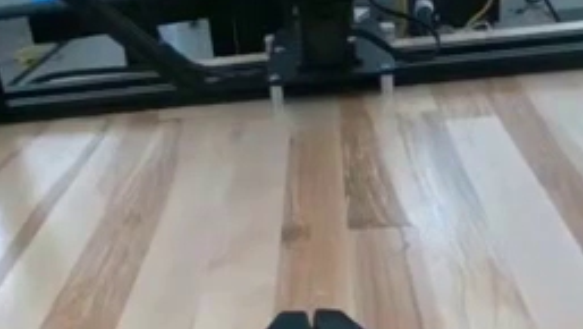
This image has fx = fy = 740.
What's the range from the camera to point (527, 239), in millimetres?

451 millimetres from the camera.

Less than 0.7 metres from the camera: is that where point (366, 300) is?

Yes

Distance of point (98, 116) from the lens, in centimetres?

Roughly 74.1 centimetres from the viewpoint.

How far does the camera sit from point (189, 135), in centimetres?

It's 67.0 centimetres away.

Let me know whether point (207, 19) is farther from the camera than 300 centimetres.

No

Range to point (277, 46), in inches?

Approximately 31.7 inches.

